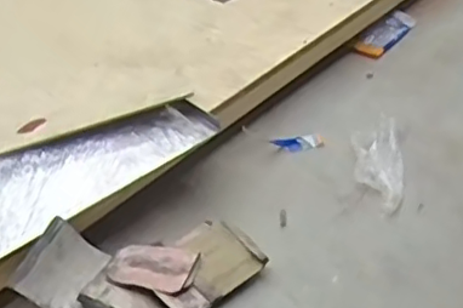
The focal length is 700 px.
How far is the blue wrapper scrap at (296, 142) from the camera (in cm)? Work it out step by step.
Edges: (274, 145), (321, 139)
Physical span ≈ 8.2 cm
Span in the image = √((321 − 274)² + (145 − 139)²) = 47 px
Depth = focal length × physical span ÷ span in the image = 700 × 8.2 ÷ 47 = 122.1 cm
